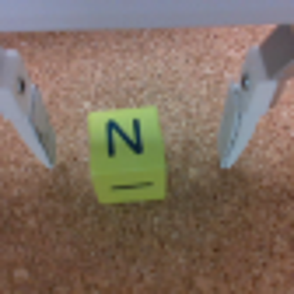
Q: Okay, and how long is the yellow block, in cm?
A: 4.5 centimetres
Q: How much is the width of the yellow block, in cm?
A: 3.2 centimetres
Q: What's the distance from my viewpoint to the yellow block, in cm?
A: 16.5 centimetres
